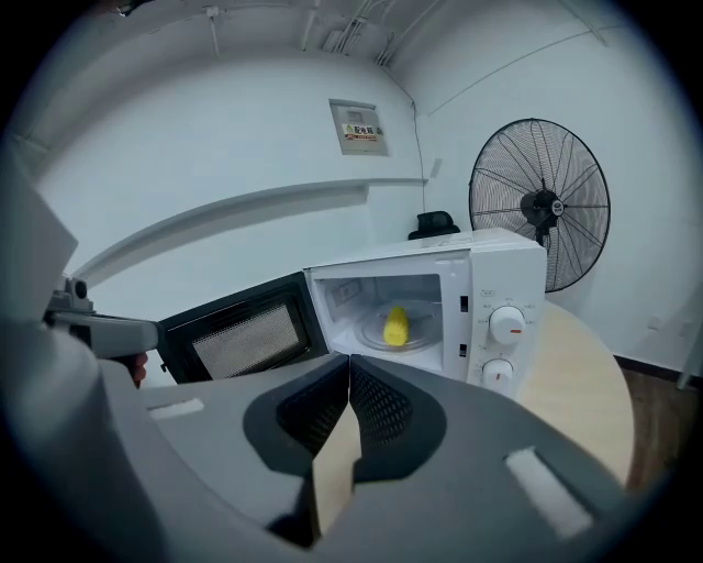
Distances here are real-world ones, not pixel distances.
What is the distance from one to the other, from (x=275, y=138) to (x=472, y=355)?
140.0 cm

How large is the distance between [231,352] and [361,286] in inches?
17.20

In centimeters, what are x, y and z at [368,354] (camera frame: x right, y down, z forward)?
(3.6, 17.6, 35.5)

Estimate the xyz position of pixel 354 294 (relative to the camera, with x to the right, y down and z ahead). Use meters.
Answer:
(0.006, 0.059, 0.559)

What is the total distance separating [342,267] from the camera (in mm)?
321

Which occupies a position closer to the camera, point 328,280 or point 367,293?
point 328,280

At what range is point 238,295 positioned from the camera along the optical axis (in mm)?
296

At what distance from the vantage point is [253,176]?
0.847m

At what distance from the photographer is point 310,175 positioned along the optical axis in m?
0.985

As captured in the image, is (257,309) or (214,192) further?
(214,192)

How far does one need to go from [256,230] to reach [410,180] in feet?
4.388

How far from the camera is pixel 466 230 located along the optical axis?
49.31 inches

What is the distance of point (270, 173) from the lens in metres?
0.886

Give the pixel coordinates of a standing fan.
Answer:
(544, 202)

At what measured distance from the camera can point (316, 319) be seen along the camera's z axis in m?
0.414

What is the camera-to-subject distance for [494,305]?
15.0 centimetres

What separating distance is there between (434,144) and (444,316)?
5.685ft

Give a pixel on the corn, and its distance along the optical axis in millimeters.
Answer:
(394, 324), 337 millimeters

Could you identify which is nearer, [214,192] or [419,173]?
[214,192]
